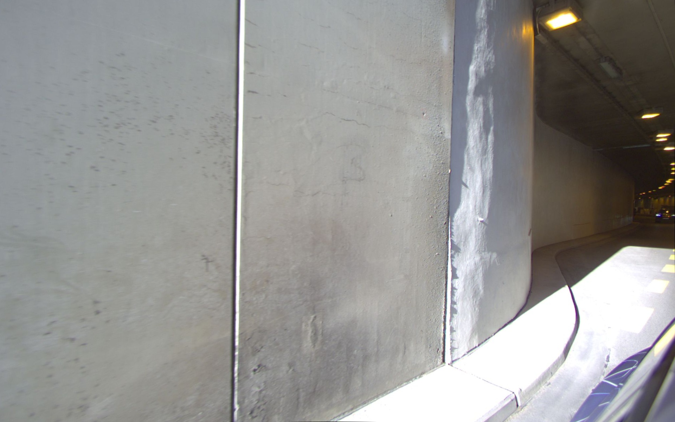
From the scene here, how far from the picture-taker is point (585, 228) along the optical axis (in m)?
16.5

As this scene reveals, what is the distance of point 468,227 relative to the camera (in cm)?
333

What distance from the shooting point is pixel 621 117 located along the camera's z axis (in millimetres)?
12019

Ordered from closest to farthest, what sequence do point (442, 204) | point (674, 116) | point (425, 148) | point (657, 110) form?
point (425, 148) < point (442, 204) < point (657, 110) < point (674, 116)

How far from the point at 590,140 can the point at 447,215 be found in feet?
57.6

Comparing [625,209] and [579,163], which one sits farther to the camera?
[625,209]

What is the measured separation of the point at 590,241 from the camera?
48.6 ft

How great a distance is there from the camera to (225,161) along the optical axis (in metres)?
1.72

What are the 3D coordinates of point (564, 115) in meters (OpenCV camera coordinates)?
(7.79, -2.97, 11.76)

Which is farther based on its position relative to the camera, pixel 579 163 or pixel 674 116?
pixel 579 163

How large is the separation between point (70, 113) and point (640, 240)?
20.9 m

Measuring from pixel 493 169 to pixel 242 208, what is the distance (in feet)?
9.52

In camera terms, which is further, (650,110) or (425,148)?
(650,110)

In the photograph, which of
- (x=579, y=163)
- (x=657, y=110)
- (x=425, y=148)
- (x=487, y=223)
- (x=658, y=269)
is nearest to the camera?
(x=425, y=148)

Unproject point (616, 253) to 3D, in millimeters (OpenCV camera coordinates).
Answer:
(9256, 1449, 11403)

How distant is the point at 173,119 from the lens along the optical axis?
1.62 meters

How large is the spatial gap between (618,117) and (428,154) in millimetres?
13098

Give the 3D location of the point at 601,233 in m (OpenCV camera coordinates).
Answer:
(13.87, 1.31, 18.01)

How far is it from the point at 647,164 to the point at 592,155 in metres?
12.8

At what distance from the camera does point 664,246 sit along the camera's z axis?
13.5 meters

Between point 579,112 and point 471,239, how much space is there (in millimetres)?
11045

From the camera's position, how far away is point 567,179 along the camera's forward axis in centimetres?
1455

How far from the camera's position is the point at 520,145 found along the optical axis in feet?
14.7
